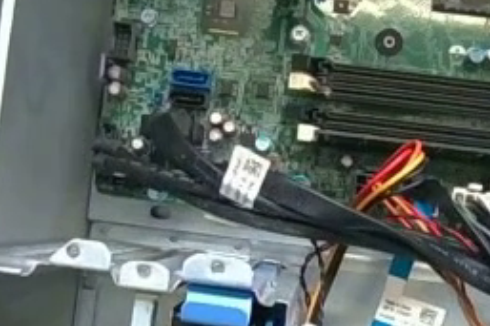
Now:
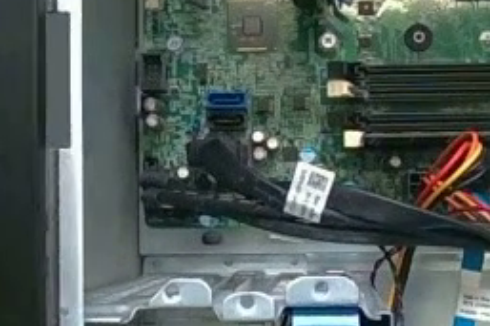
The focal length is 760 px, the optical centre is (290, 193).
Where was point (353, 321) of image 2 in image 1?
[245, 304]
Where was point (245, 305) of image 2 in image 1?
[141, 274]
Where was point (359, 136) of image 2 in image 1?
[312, 131]
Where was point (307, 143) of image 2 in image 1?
[265, 132]
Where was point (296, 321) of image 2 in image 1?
[189, 296]
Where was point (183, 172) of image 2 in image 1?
[138, 143]
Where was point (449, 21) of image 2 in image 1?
[421, 31]
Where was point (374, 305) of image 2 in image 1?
[275, 294]
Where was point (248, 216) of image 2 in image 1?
[187, 193]
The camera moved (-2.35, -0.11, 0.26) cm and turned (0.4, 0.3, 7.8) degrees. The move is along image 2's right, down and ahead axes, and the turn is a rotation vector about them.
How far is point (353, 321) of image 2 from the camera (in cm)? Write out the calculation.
Match in image 1: (245, 304)
Lens distortion: small
Corrected for the turn = (245, 304) rotated by (-0.4, -0.3, -7.8) degrees = (257, 315)
Shift in x = 257 - 353 = -96 px
Pixels from centre = 257 - 290 = -33 px
Depth = (focal length × move right - pixels from centre × move ahead) / shift = (760 × (-2.35) - (-33) × 0.26) / (-96) = (-1786 - (-8.58)) / (-96) = -1777.42 / (-96) = 18.5 cm
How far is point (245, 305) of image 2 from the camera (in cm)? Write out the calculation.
Match in image 1: (141, 274)
Lens distortion: small
Corrected for the turn = (141, 274) rotated by (-0.4, -0.3, -7.8) degrees = (150, 299)
Shift in x = 150 - 245 = -95 px
Pixels from centre = 150 - 290 = -140 px
Depth = (focal length × move right - pixels from centre × move ahead) / shift = (760 × (-2.35) - (-140) × 0.26) / (-95) = (-1786 - (-36.4)) / (-95) = -1749.6 / (-95) = 18.4 cm
